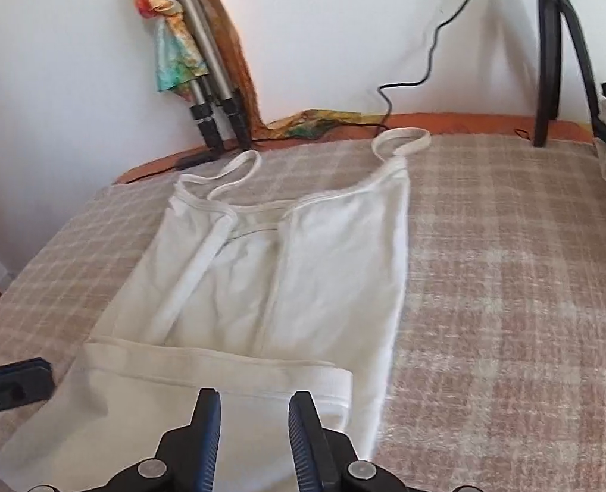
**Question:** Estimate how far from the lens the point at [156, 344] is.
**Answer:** ~9 inches

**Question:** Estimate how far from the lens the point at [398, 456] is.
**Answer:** ~5 inches

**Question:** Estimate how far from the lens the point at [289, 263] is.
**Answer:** ~9 inches

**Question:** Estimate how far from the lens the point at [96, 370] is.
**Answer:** ~7 inches

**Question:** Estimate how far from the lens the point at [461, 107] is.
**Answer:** ~16 inches

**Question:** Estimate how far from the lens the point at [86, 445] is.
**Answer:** ~6 inches

